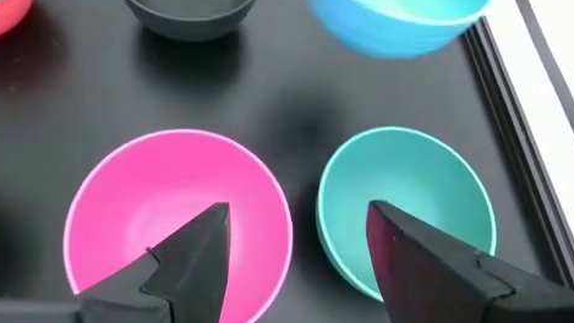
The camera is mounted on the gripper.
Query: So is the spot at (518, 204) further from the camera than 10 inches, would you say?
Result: yes
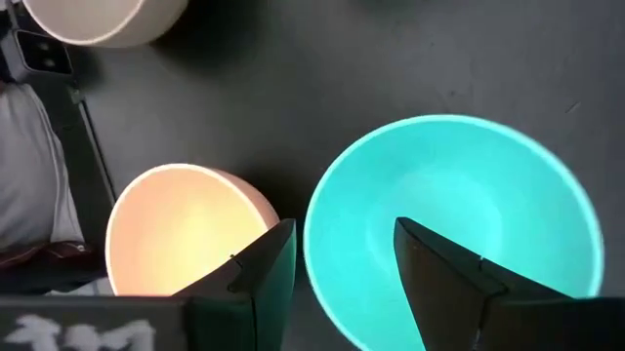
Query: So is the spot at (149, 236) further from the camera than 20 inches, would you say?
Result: no
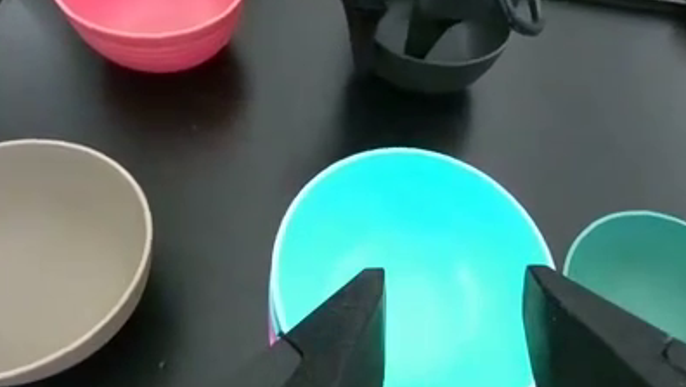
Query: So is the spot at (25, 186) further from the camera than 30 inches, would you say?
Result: no
